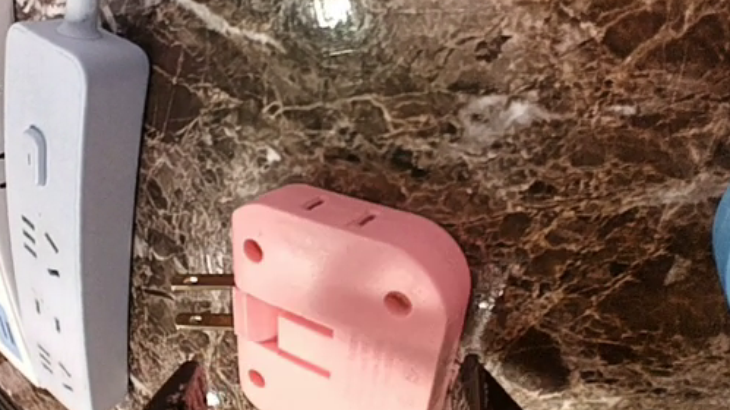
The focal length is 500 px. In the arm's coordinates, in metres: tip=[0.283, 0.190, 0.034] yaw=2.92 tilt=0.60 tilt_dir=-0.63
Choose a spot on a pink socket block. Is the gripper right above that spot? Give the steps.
Pink socket block: pixel (351, 292)
Spot straight below the gripper: (352, 361)
Error right in the image: about 0.000 m
Error up in the image: about 0.018 m
Image right, in the arm's axes = (cos(yaw), sin(yaw)) = (cos(2.92), sin(2.92)) = (-0.976, 0.220)
Image up, in the arm's axes = (-sin(yaw), cos(yaw)) = (-0.220, -0.976)
Move = error right * image right + error up * image up = 0.000 * (-0.976, 0.220) + 0.018 * (-0.220, -0.976) = (-0.004, -0.018) m
Goal = tip + move = (0.283, 0.190) + (-0.004, -0.018) = (0.279, 0.172) m
Length of the move = sqrt((-0.004)^2 + (-0.018)^2) = 0.018 m
Lined up (within 0.02 m)? 0.018 < 0.02, so yes
